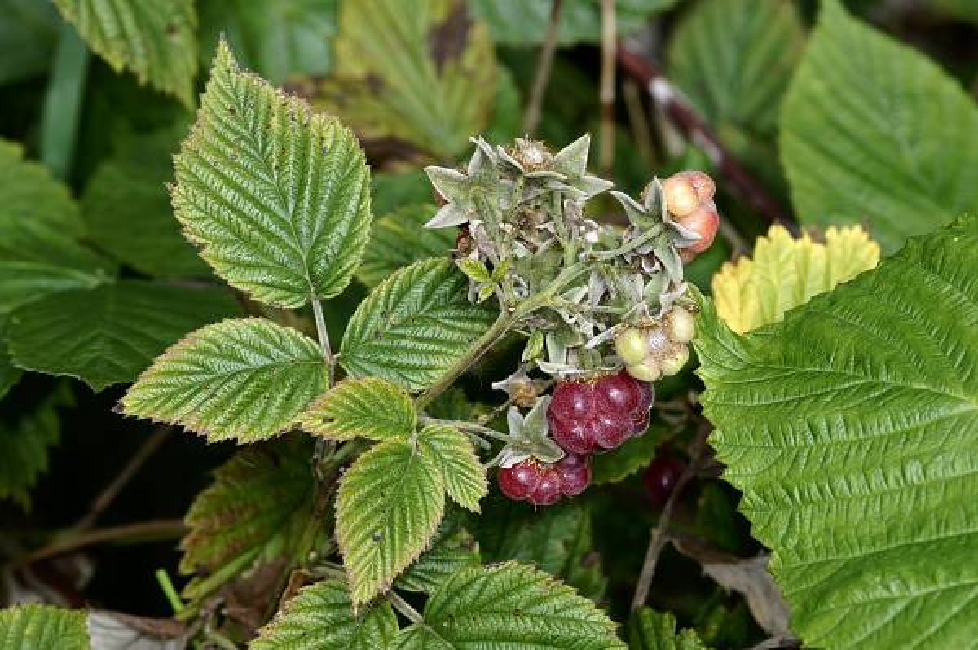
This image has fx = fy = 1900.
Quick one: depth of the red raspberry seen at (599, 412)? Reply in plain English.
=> I'd estimate 9.7in.
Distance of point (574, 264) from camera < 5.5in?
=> no
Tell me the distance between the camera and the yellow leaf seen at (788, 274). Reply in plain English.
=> It's 11.9in away.
